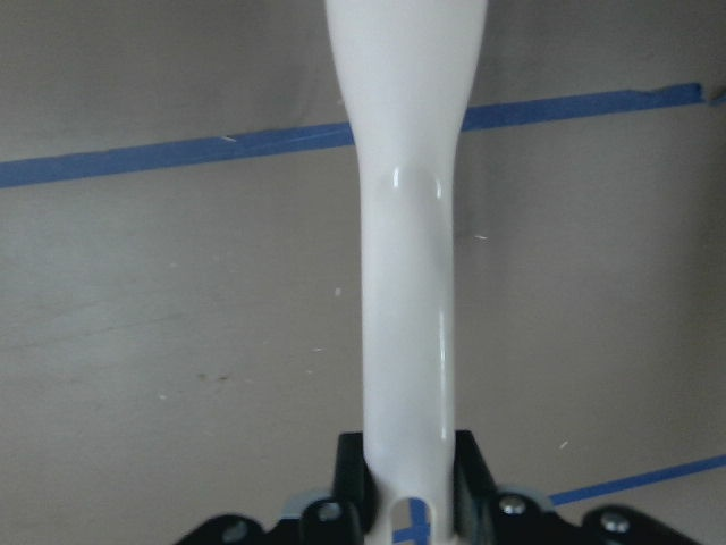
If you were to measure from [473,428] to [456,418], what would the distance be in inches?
0.53

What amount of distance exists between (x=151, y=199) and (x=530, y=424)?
0.774 feet

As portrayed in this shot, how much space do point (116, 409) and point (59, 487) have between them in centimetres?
5.5

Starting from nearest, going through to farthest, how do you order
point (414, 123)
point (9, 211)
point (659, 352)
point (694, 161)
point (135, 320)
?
1. point (414, 123)
2. point (9, 211)
3. point (135, 320)
4. point (694, 161)
5. point (659, 352)

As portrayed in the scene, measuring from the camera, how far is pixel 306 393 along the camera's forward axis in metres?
0.27

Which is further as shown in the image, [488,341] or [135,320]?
[488,341]

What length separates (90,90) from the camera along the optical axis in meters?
0.20

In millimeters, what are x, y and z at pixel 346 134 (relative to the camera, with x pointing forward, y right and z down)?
(226, -8, -60)

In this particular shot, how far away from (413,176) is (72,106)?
0.503 ft

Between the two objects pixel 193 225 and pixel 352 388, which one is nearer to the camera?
pixel 193 225

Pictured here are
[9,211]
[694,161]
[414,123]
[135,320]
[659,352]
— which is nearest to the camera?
[414,123]

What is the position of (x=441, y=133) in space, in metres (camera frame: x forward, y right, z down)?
(0.125, 0.018, -0.033)

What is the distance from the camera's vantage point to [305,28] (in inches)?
8.18

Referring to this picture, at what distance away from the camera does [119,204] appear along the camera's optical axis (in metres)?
0.22

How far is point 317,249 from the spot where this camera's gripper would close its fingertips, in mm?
113

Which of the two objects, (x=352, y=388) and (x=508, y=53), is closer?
(x=508, y=53)

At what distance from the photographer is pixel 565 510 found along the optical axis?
338 mm

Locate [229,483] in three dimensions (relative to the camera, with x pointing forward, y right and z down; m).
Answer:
(0.282, -0.072, 0.112)

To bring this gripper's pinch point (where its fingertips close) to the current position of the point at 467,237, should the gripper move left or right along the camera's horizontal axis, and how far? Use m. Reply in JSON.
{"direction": "right", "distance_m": 0.038}

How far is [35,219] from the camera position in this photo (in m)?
0.22

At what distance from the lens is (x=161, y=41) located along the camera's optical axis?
20.1cm

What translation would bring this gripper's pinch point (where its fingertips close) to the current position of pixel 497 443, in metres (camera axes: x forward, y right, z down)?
(0.146, 0.065, 0.041)

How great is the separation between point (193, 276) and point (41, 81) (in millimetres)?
95

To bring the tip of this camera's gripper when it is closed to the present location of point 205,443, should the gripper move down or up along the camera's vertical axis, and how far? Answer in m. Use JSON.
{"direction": "down", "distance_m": 0.029}

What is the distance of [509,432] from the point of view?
12.00 inches

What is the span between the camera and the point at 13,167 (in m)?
0.21

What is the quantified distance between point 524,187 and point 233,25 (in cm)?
14.6
